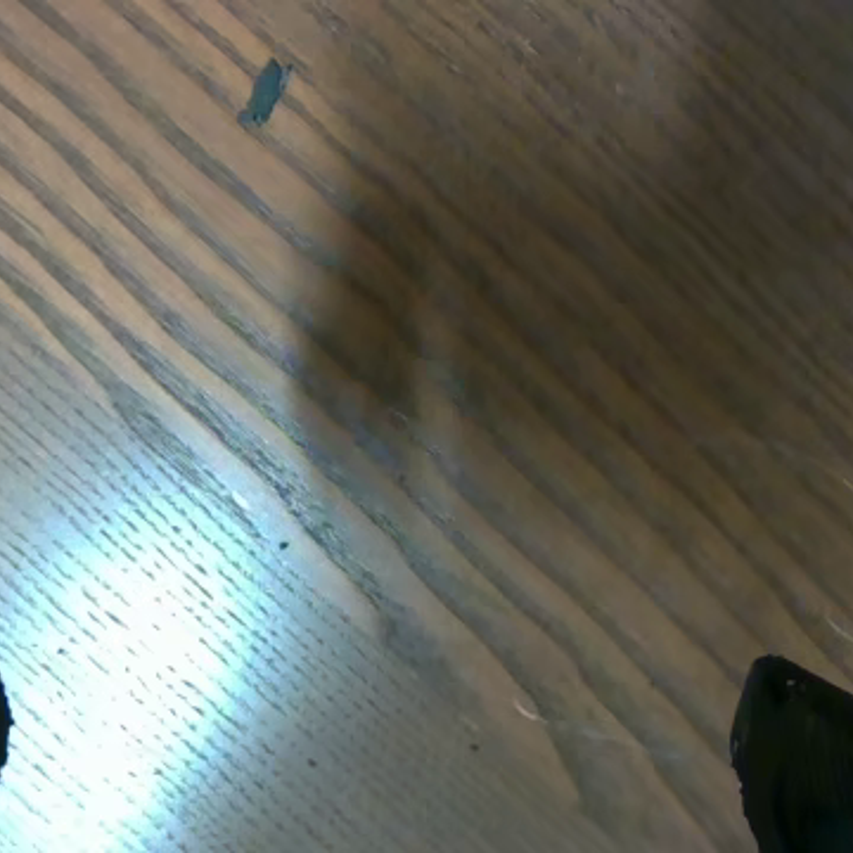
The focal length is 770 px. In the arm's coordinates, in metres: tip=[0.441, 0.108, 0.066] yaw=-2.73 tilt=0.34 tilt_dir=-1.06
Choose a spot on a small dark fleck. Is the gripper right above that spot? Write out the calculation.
Small dark fleck: pixel (273, 74)
Where the gripper would land: (364, 534)
Error right in the picture ≈ -0.021 m
Error up in the picture ≈ 0.100 m
Picture right, in the arm's axes = (cos(yaw), sin(yaw)) = (cos(-2.73), sin(-2.73)) = (-0.916, -0.400)
Picture up, in the arm's axes = (-sin(yaw), cos(yaw)) = (0.400, -0.916)
Move = error right × picture right + error up × picture up = -0.021 × (-0.916, -0.400) + 0.100 × (0.400, -0.916) = (0.059, -0.083) m
Target = tip + move = (0.441, 0.108) + (0.059, -0.083) = (0.500, 0.025) m
Length of the move = √(0.059² + (-0.083)²) = 0.102 m
Lined up (within 0.02 m)? 0.102 ≥ 0.02, so no
